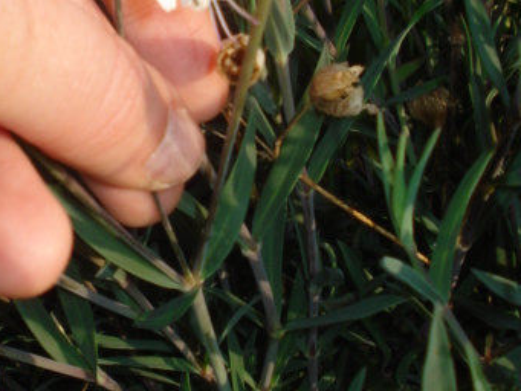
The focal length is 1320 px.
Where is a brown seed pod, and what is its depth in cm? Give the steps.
Location: (339, 90)
Endpoints: (313, 77), (375, 110)
Span in the image = sqrt((375 - 313)^2 + (110 - 77)^2) = 70 px
Actual span: about 1.5 cm
Distance from the camera = focal length * actual span / span in the image = 1320 * 1.5 / 70 = 28.3 cm
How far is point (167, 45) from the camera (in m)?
0.308
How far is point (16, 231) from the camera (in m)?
0.266
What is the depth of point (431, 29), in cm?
34.7
